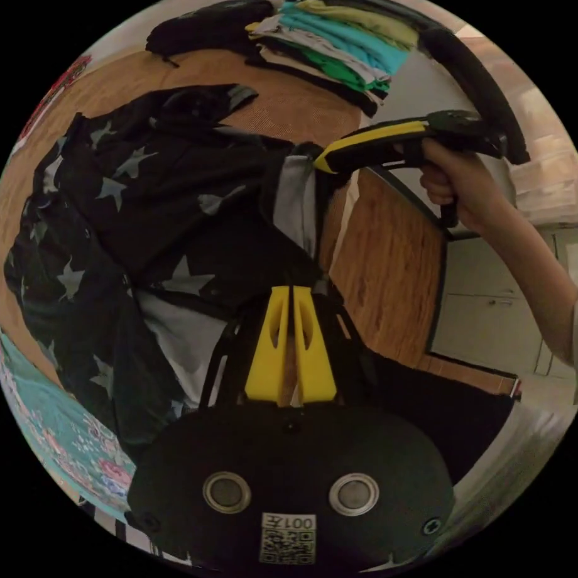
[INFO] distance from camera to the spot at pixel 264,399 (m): 0.06
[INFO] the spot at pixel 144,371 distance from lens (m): 0.11
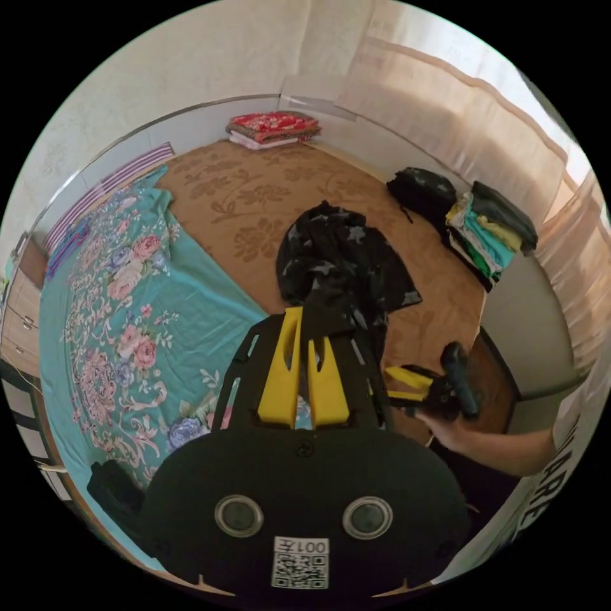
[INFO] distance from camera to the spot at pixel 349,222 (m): 0.60
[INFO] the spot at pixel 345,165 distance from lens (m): 0.88
